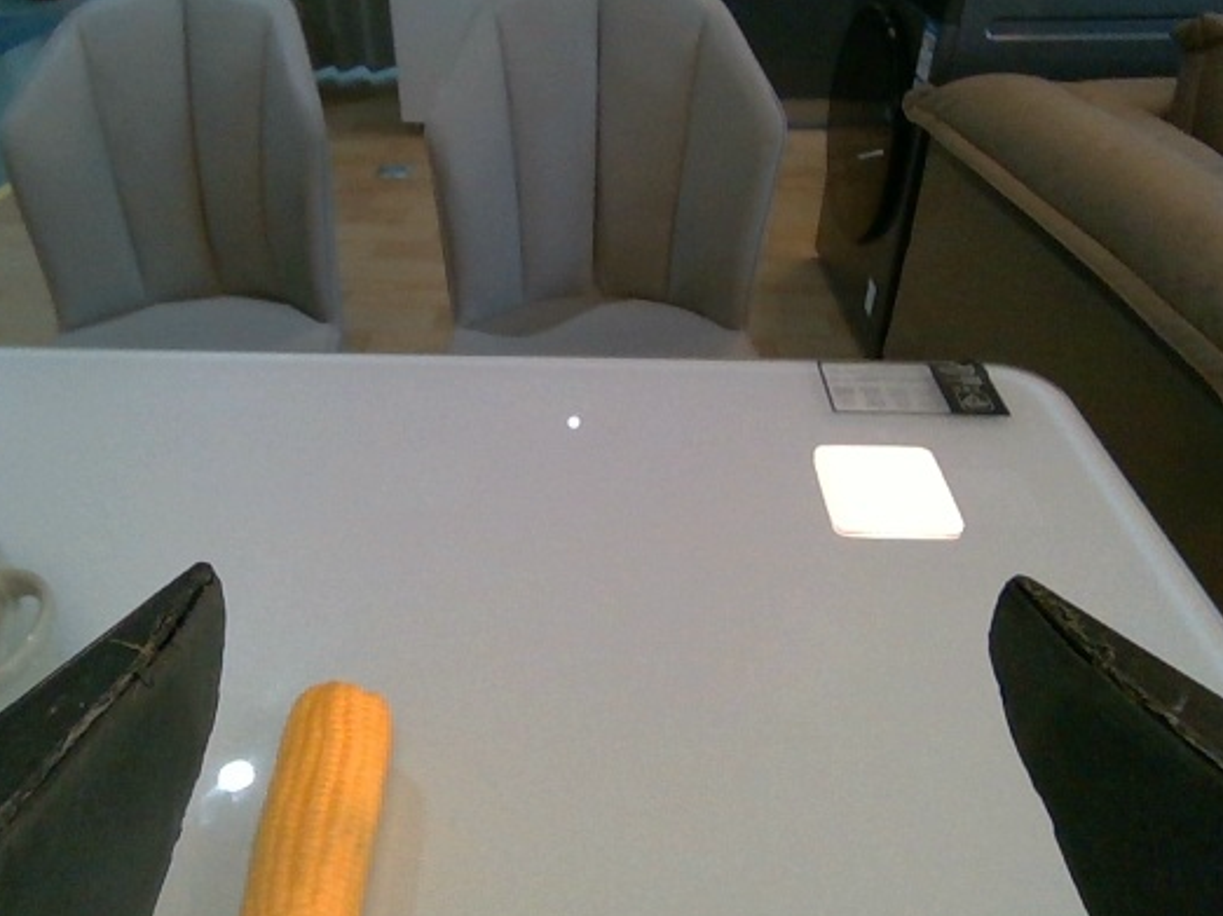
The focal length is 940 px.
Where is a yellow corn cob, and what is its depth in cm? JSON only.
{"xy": [315, 818], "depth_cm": 38.8}
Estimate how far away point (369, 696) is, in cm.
45.1
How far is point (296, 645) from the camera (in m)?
0.542
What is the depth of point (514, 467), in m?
0.693
